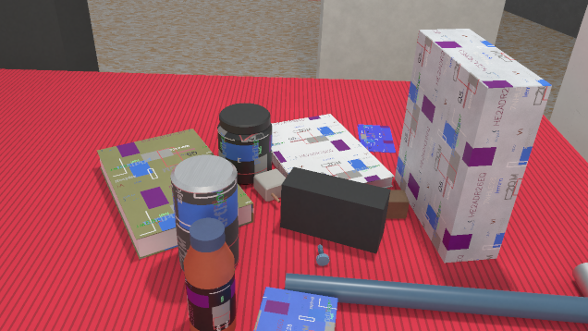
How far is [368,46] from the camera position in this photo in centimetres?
212.3

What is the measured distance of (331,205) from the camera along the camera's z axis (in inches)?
22.69

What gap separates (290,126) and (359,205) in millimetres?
274

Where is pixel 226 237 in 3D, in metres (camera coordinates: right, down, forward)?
(-0.070, 0.073, 0.518)

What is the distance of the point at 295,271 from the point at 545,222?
330mm

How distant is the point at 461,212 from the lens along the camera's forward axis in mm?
542

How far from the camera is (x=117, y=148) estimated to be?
0.705 metres

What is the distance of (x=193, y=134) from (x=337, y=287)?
0.346 meters

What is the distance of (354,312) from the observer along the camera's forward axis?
517 mm

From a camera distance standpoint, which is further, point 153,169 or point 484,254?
point 153,169

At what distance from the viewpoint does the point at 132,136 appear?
79.2 cm

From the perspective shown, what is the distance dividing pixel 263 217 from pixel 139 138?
27.9cm

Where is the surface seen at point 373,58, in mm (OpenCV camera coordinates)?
(342, -458, 2153)

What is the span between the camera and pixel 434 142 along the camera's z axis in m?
0.581

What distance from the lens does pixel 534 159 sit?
0.778m
